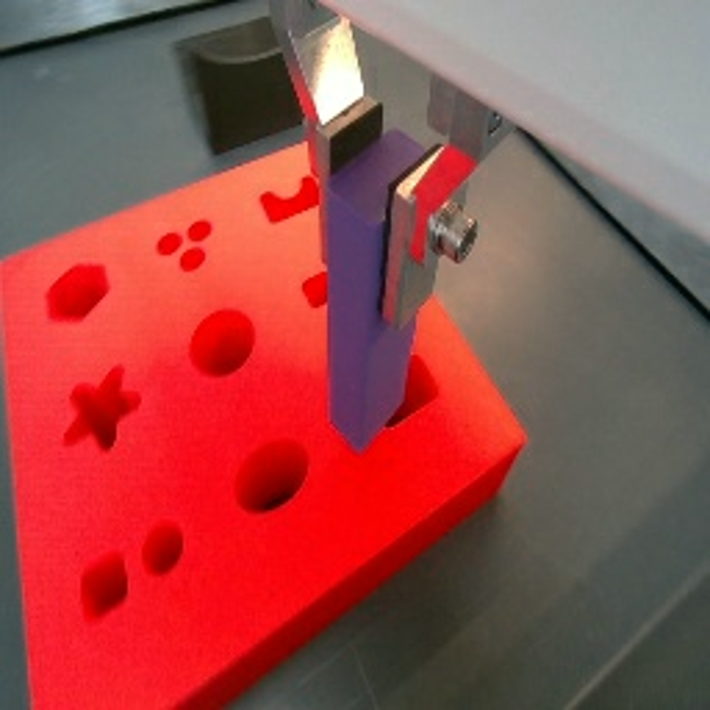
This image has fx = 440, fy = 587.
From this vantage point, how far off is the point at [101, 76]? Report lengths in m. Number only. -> 0.463
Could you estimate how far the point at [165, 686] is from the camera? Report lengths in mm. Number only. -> 166
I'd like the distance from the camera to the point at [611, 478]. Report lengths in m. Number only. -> 0.265
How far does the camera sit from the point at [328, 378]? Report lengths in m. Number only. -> 0.181
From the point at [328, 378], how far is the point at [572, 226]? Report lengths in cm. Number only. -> 29.2
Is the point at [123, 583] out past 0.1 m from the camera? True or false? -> True
